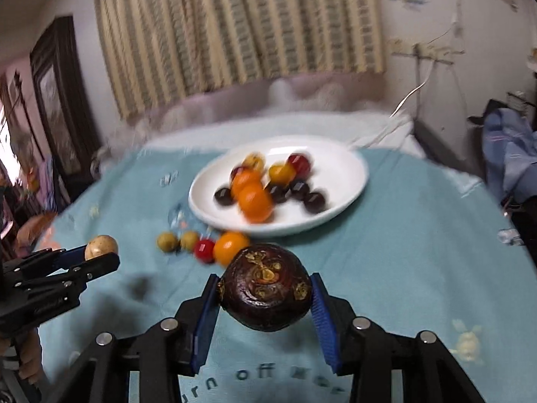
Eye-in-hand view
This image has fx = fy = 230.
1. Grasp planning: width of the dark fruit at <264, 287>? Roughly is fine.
approx. 2in
